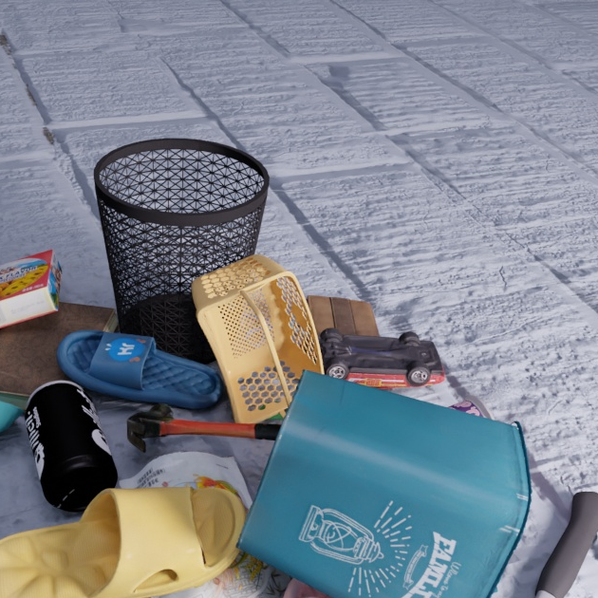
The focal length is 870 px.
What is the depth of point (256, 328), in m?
0.974
